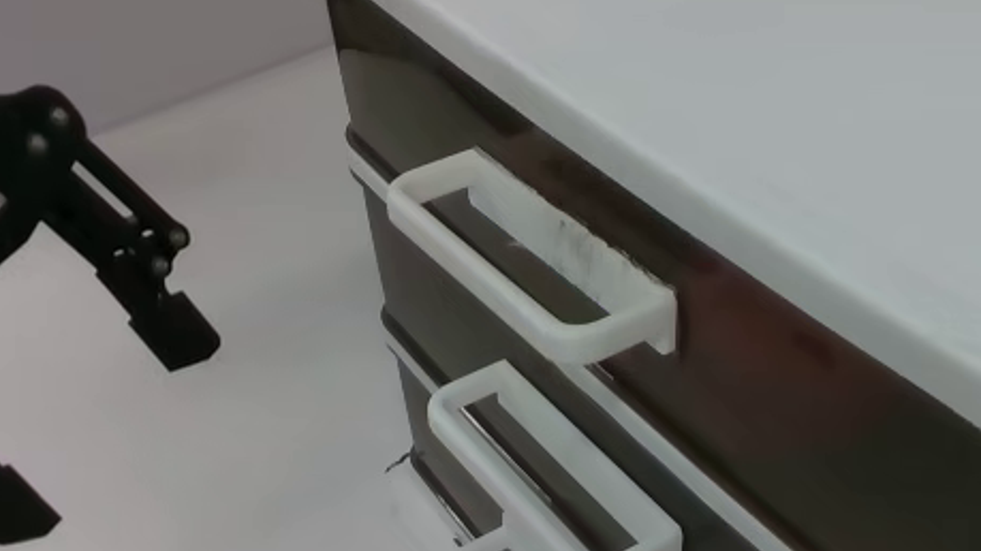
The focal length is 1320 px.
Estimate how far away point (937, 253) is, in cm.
28.8
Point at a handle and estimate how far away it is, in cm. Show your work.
Position in the image: (642, 306)
Edge pixels: (497, 315), (569, 217)
Size in pixels = sqrt((569 - 497)^2 + (315 - 217)^2) = 122 px
Physical size: about 3.5 cm
Distance from the camera = focal length * physical size / size in pixels = 1320 * 3.5 / 122 = 37.9 cm
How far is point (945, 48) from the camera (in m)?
0.35
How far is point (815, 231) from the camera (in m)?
0.30
